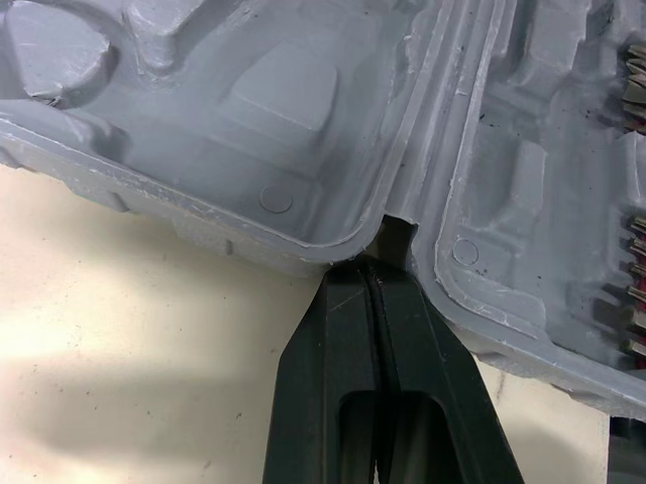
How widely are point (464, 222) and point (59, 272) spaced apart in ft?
0.32

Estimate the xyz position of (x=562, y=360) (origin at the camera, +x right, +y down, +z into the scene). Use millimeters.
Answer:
(49, 24, 80)

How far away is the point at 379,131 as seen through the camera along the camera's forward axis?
10.5cm

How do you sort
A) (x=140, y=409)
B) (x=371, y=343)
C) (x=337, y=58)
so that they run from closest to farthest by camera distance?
(x=371, y=343) → (x=140, y=409) → (x=337, y=58)

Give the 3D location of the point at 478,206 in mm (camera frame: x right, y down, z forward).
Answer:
(42, -9, 107)

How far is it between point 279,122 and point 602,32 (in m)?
0.13

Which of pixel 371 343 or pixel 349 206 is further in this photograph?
pixel 349 206

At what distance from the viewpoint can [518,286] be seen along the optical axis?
10.3cm

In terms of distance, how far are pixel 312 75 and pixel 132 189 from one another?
0.06m

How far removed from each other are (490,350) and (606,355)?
0.04 m

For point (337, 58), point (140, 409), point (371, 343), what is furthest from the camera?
point (337, 58)

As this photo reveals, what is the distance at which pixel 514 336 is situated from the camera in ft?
0.26

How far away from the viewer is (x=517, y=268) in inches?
4.13

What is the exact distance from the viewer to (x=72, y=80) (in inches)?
3.62

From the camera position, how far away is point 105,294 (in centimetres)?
8.8

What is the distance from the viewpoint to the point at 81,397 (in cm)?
8.4

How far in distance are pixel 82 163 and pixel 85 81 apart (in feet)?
0.10

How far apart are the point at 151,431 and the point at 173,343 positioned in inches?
0.73

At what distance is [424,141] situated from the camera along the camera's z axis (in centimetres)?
9.8

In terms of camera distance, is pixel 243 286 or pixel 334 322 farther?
pixel 243 286

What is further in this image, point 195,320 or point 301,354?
point 195,320

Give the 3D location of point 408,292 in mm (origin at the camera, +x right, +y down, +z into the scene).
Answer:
(16, 10, 77)

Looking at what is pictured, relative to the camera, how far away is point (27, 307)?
88 mm
